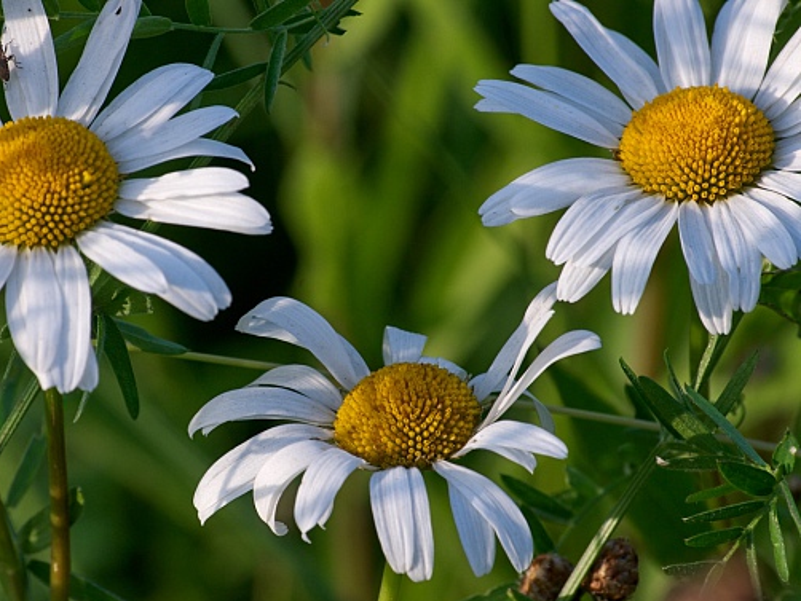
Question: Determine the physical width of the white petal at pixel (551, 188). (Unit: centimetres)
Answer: about 0.5 cm

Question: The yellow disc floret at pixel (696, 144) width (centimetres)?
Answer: about 1.8 cm

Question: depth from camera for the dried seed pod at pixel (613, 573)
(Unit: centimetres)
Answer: about 21.3 cm

